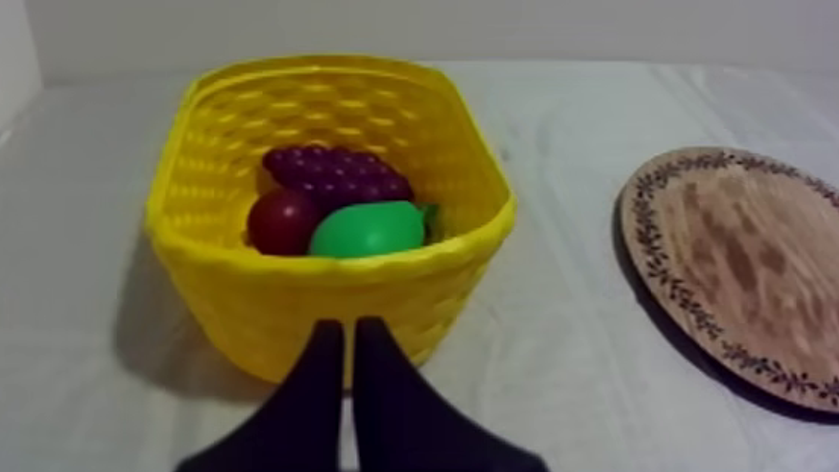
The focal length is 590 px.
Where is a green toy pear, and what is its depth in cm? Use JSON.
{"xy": [366, 229], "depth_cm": 34.6}
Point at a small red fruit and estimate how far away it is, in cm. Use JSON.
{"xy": [279, 219], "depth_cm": 38.1}
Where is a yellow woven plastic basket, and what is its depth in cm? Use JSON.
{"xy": [326, 298], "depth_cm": 26.7}
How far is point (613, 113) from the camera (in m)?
0.589
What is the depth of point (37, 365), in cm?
34.5
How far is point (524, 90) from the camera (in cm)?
63.6
